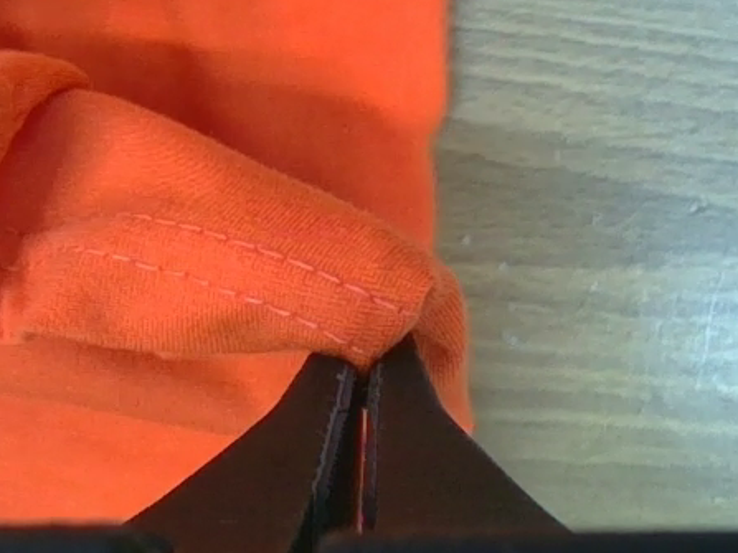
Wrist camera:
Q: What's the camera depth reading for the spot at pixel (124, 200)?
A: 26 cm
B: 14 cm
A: B
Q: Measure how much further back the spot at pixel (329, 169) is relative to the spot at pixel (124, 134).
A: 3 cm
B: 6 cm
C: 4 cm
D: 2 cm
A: B
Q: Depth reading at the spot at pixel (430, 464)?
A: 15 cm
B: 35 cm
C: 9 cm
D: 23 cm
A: C
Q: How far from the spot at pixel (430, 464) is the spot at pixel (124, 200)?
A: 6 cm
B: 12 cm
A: A
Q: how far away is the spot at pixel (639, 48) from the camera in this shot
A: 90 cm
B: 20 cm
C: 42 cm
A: B
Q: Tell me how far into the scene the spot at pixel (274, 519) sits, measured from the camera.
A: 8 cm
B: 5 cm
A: A
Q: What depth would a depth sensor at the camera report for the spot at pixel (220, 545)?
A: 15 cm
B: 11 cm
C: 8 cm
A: C
